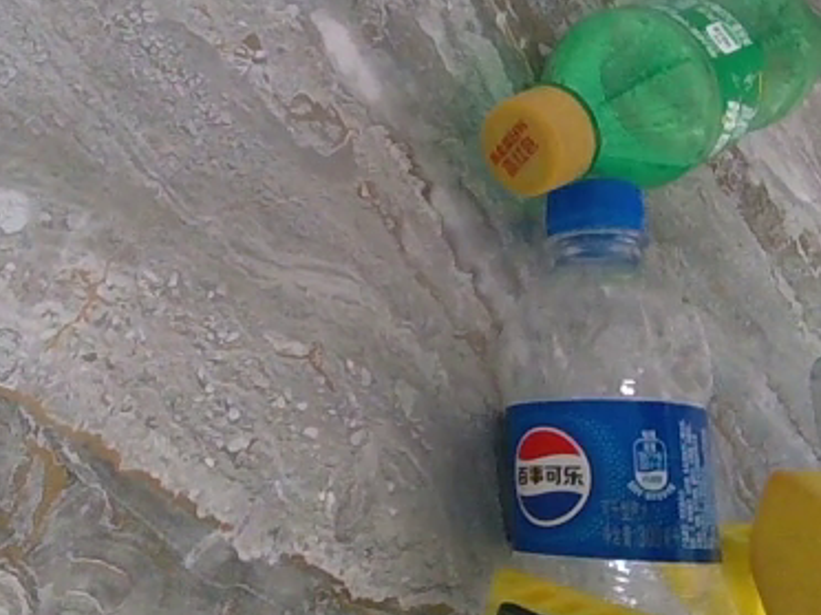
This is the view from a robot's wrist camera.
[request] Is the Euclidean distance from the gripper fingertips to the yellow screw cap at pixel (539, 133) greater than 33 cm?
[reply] nope
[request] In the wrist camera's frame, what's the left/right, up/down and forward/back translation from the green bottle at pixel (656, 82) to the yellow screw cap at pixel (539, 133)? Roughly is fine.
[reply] 4 cm to the left; 2 cm down; 2 cm back
